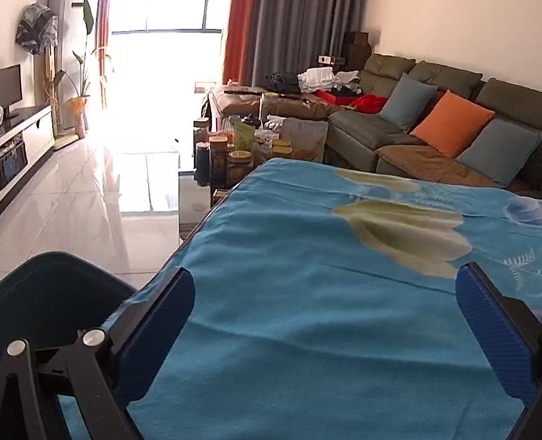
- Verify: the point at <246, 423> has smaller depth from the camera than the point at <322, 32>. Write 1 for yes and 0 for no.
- 1
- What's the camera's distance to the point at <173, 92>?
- 358.1 centimetres
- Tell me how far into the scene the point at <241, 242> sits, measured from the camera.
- 30.9 centimetres
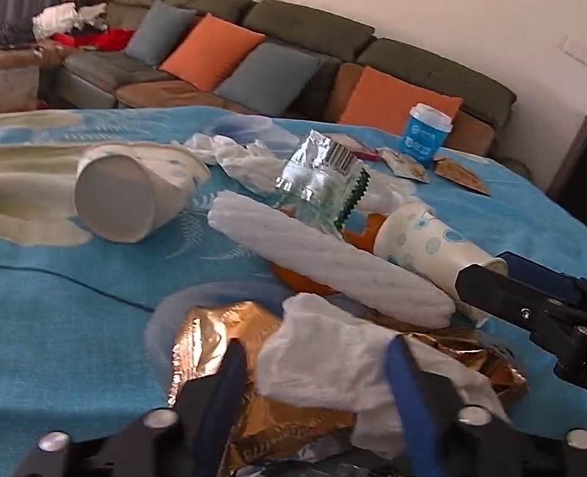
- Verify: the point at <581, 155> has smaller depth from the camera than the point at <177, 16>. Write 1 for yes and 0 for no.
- 1
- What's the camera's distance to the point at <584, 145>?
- 112.6 centimetres
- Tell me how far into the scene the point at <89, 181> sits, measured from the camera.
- 16.7 centimetres
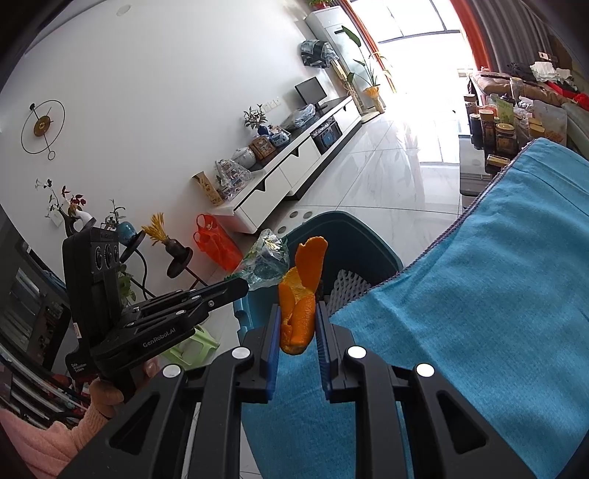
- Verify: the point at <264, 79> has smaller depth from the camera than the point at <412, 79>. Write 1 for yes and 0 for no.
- 1
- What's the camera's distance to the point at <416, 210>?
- 118.7 centimetres
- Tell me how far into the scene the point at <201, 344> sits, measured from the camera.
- 123.8 centimetres
